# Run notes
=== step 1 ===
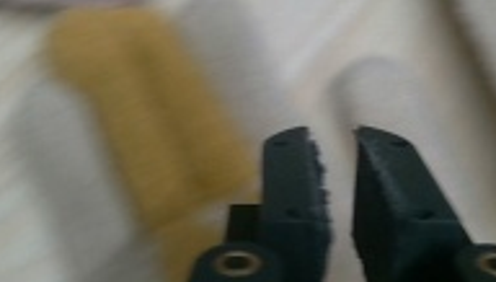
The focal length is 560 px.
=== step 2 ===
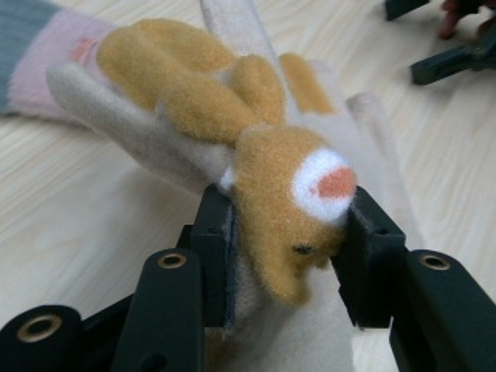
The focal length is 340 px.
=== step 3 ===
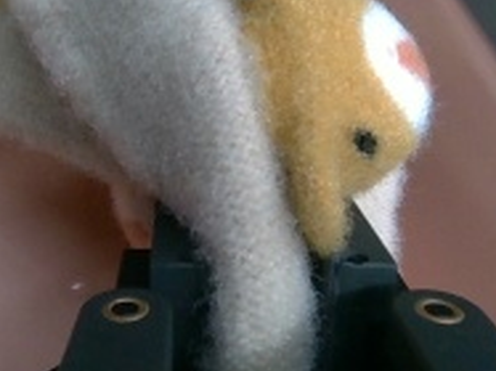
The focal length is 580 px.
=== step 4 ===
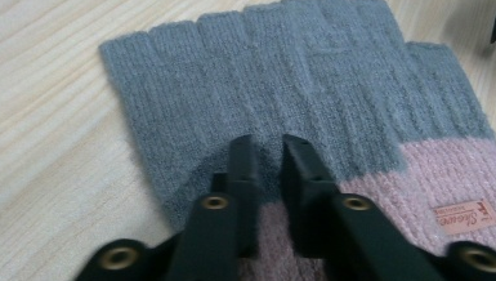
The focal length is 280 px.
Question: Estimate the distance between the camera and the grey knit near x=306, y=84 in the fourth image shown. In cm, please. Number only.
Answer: 13.0

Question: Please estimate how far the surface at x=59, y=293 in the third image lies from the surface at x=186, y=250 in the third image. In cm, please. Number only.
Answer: 8.8

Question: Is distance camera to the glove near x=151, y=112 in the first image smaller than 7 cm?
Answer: No

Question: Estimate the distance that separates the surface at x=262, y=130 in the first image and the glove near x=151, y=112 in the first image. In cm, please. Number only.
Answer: 3.0

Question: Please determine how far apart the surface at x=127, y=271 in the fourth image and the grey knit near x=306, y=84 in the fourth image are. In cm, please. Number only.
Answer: 10.4

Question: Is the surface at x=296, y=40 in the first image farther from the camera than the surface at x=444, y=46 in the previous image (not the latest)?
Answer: Yes

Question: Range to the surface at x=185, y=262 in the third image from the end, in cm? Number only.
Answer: 7.0

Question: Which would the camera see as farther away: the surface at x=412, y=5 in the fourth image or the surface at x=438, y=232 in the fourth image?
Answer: surface at x=412, y=5 in the fourth image

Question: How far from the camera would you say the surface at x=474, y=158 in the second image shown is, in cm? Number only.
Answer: 26.4

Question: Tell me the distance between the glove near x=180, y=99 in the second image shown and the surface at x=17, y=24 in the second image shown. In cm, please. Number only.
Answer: 18.7

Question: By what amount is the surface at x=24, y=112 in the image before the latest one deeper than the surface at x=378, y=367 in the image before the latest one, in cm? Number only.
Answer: 2.0

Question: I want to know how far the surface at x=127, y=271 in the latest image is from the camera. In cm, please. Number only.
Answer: 5.4

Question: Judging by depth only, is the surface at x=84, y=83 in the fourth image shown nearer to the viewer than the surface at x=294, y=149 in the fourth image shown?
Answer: No

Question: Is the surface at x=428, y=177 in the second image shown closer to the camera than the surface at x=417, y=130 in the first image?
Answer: No

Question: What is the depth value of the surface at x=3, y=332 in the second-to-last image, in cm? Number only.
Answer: 15.1

